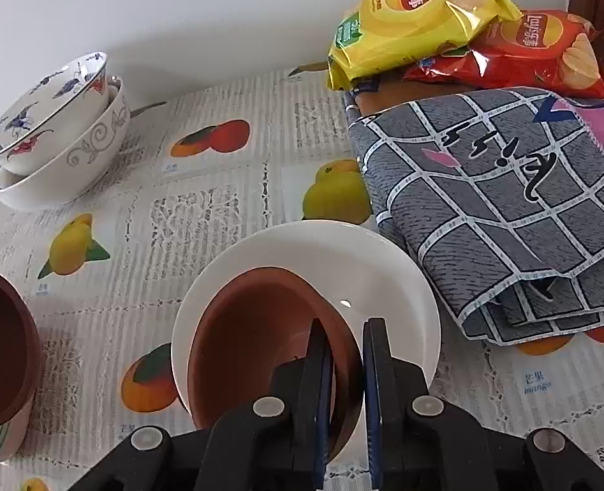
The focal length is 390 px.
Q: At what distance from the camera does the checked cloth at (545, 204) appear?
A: Approx. 8.3 inches
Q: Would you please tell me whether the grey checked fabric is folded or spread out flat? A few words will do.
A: It is folded.
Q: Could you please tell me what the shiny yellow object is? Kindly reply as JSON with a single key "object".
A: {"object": "snack bag"}
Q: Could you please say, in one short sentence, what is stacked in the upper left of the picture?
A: Two patterned white bowls are stacked there.
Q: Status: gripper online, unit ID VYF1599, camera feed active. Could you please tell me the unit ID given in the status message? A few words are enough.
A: VYF1599
